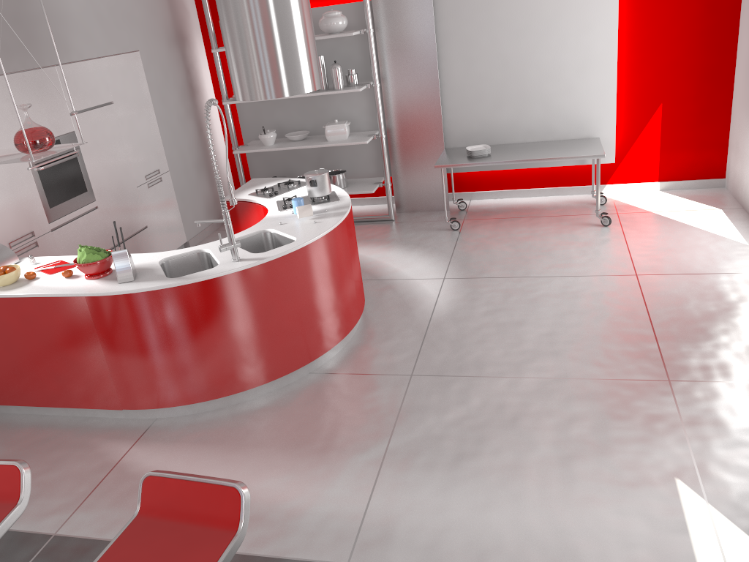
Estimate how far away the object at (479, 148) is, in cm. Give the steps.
Edge pixels: (465, 147), (490, 147)
Real size ≈ 24.2 cm
Size in pixels = 490 − 465 = 25 px
Focal length ≈ 650 px
Distance = focal length × real size ÷ size in pixels = 650 × 24.2 ÷ 25 = 629.2 cm
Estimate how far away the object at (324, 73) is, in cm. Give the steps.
Edge pixels: (321, 55), (326, 90)
Real size ≈ 35.5 cm
Size in pixels = √((326 − 321)² + (90 − 55)²) = 35 px
Distance = focal length × real size ÷ size in pixels = 650 × 35.5 ÷ 35 = 659.3 cm
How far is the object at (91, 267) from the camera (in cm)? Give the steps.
Edge pixels: (77, 268), (113, 259)
Real size ≈ 21.8 cm
Size in pixels = √((113 − 77)² + (268 − 259)²) = 37 px
Distance = focal length × real size ÷ size in pixels = 650 × 21.8 ÷ 37 = 383.0 cm
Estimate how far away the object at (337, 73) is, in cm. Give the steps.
Edge pixels: (335, 60), (339, 90)
Real size ≈ 29.7 cm
Size in pixels = √((339 − 335)² + (90 − 60)²) = 30 px
Distance = focal length × real size ÷ size in pixels = 650 × 29.7 ÷ 30 = 643.5 cm
